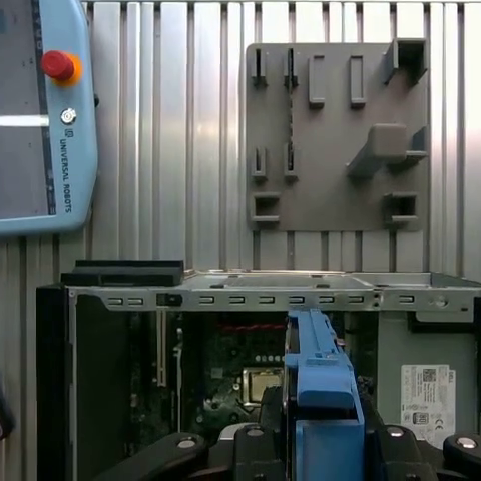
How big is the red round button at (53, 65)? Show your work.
Real size ≈ 3.0 cm
Edges: (42, 65), (73, 65)
Size in the image = 73 − 42 = 31 px
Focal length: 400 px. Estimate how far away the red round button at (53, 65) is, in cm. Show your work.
Depth = focal length × real size ÷ size in the image = 400 × 3.0 ÷ 31 = 38.7 cm
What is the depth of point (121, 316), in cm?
42.3
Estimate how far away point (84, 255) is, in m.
0.46
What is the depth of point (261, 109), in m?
0.45
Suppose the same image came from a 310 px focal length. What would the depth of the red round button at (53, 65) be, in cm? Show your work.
Depth = focal length × real size ÷ size in the image = 310 × 3.0 ÷ 31 = 30.0 cm
